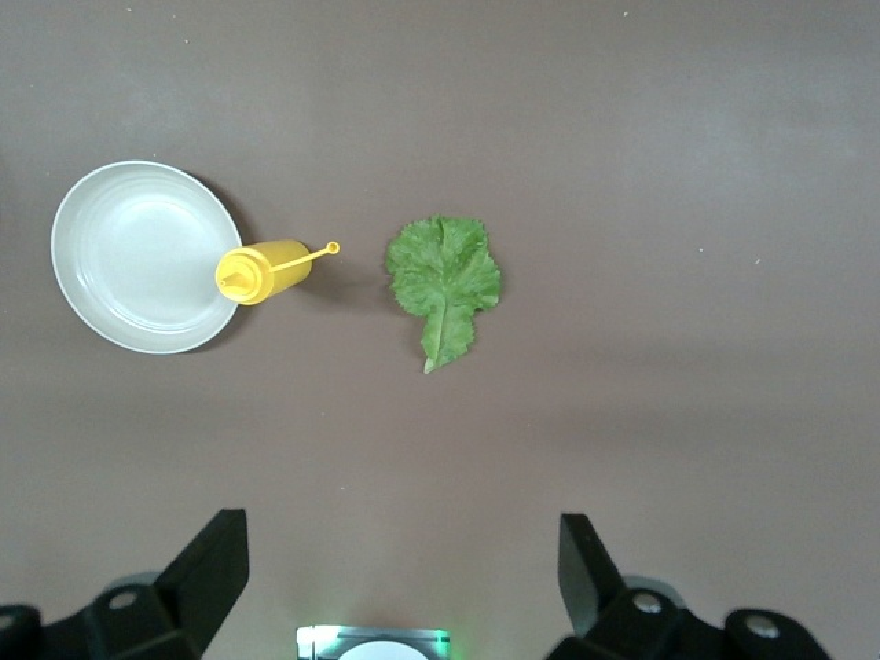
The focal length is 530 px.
<question>Which way would you flick the leaf at (x=444, y=271), left or right from the camera's view, to widen its gap to the yellow squeeze bottle at (x=257, y=271)? Format: JSON</question>
<answer>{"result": "right"}</answer>
<question>Does a push to the left in the image carry the leaf at (x=444, y=271) toward or away from the yellow squeeze bottle at (x=257, y=271)? Format: JSON</question>
<answer>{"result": "toward"}</answer>
